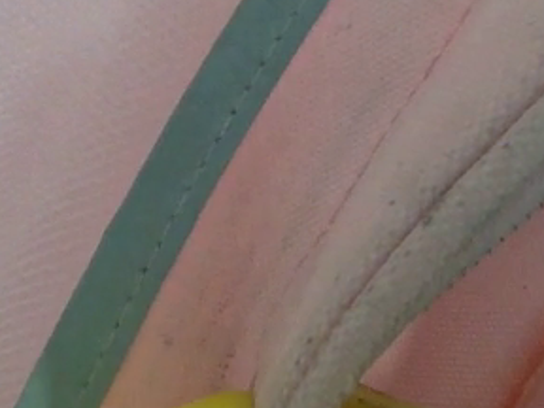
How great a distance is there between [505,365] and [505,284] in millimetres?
12

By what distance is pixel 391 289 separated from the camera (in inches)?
2.86

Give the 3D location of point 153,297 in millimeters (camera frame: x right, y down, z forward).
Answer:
(-19, 15, 123)

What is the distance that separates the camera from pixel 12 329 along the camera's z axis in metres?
0.131

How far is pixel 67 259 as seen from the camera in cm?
13.0

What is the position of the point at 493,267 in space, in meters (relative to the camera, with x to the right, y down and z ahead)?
(0.034, 0.009, 0.113)

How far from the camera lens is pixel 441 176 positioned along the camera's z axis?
0.074 meters

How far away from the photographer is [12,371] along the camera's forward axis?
0.425 ft

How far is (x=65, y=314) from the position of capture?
0.128 meters

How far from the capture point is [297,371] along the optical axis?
0.242ft

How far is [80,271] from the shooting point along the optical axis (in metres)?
0.129

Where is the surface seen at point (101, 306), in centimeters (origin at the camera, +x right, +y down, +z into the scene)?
(-2.9, 1.7, 12.6)

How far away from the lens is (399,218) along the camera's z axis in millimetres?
74
